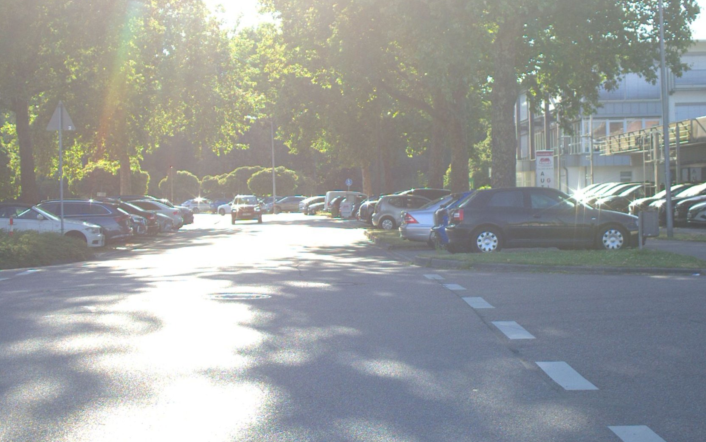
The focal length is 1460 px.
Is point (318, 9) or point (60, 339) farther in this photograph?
point (318, 9)

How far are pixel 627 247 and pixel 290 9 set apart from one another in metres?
35.1

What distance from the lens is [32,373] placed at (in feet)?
38.7

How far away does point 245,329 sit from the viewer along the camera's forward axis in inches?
579

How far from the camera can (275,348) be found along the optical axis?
1328 centimetres

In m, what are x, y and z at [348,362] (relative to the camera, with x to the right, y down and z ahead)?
(-0.04, 1.20, 12.39)

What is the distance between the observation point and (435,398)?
10.6m

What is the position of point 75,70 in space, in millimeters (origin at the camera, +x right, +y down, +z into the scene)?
(-9845, -5290, 51632)

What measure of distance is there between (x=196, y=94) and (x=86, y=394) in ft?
228

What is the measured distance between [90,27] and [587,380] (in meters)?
35.3

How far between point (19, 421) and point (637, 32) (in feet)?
133

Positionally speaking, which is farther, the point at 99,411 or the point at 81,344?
the point at 81,344

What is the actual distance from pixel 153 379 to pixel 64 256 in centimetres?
2325

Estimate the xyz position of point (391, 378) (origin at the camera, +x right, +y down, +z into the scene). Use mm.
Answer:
(302, 1244, 11593)

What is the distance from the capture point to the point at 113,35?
43562 mm

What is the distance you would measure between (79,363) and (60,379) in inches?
37.7

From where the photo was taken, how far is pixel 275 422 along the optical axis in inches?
379

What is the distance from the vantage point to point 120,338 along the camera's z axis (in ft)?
45.6

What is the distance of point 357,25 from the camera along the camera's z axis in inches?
1831

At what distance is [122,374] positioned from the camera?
11.6 m

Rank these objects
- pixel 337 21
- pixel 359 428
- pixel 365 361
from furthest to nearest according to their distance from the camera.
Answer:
pixel 337 21 → pixel 365 361 → pixel 359 428

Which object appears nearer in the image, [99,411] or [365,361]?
[99,411]

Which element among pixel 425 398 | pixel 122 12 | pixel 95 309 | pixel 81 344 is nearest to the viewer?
pixel 425 398
